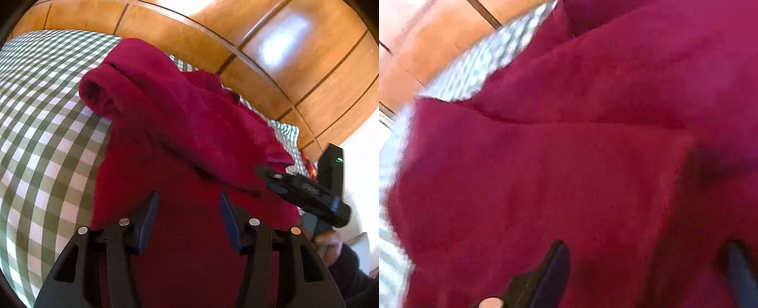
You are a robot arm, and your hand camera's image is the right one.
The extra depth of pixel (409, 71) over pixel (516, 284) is 0.691 m.
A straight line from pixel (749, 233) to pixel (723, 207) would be 0.016 m long.
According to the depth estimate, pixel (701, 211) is 0.115 m from the camera.
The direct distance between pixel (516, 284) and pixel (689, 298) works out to 0.065 m.
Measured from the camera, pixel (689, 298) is 0.100 m away.
